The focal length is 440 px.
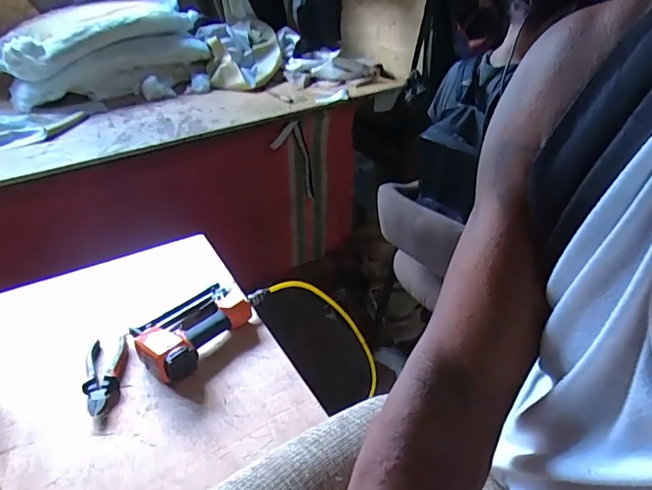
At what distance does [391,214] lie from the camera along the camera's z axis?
1.132 meters

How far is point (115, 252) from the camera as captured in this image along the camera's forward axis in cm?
169.7

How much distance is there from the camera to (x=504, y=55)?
1054 mm

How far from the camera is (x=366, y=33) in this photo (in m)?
1.796

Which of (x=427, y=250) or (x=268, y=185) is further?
(x=268, y=185)

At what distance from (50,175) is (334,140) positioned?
97.8cm

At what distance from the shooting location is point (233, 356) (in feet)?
2.534

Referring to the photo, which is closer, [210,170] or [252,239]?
[210,170]

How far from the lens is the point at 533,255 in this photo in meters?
0.270

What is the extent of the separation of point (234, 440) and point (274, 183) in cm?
127.0

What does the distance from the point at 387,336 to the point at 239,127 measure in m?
0.898

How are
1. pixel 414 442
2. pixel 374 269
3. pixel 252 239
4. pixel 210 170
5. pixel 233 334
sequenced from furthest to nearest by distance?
pixel 252 239, pixel 374 269, pixel 210 170, pixel 233 334, pixel 414 442

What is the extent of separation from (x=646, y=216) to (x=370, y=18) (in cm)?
180.8

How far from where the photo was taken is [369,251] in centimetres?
179.5

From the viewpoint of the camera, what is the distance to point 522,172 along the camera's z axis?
264mm

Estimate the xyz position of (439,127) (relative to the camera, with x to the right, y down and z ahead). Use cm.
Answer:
(28.4, -29.3, 110.9)

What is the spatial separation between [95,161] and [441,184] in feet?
3.290

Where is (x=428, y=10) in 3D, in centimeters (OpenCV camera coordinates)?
(37.7, -86.2, 163.6)

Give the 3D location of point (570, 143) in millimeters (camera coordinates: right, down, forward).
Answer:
(131, -55, 239)

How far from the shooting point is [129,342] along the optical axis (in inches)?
30.44

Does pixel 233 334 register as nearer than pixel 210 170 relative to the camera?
Yes

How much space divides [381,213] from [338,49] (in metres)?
1.001

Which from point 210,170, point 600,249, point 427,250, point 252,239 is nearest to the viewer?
point 600,249
